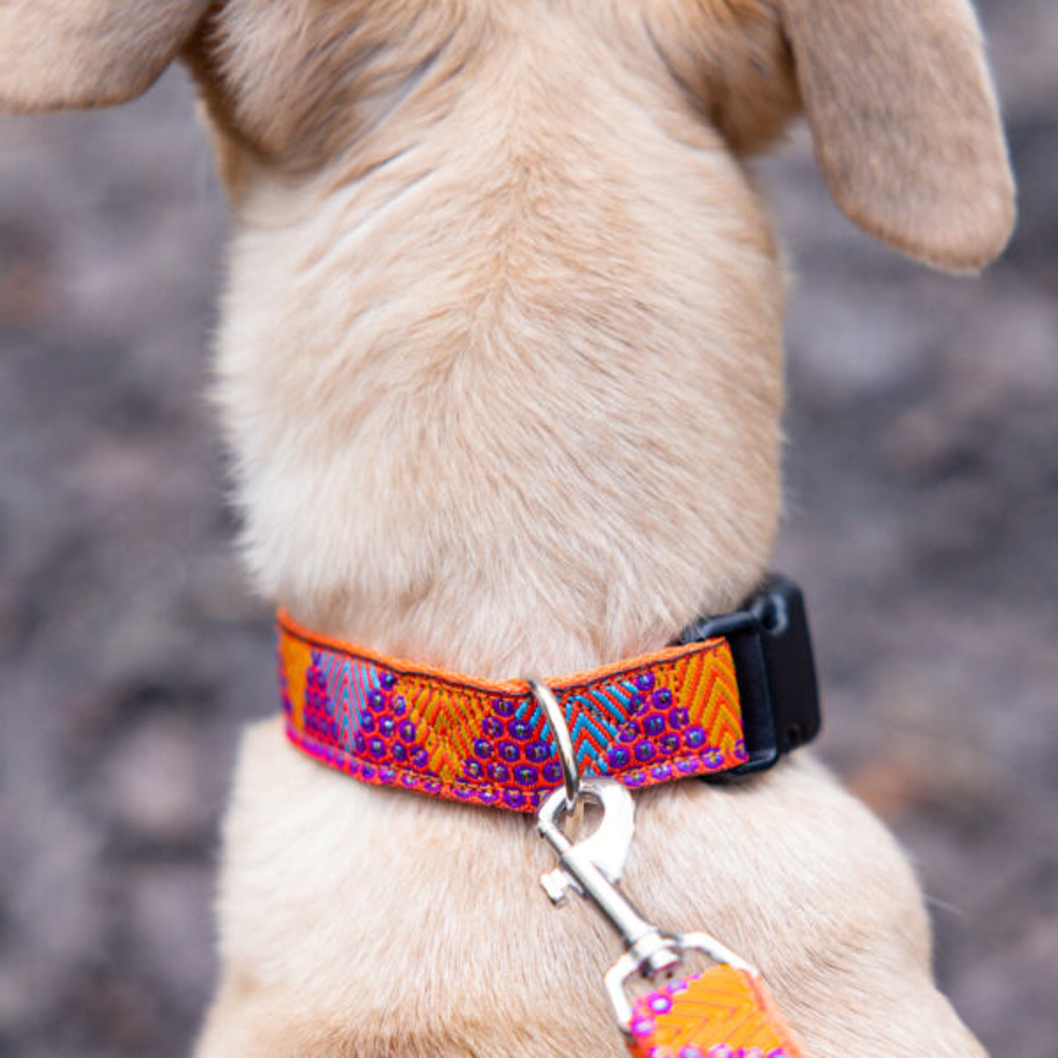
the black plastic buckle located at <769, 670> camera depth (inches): 14.4
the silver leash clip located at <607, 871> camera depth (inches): 13.0
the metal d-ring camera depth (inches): 13.2
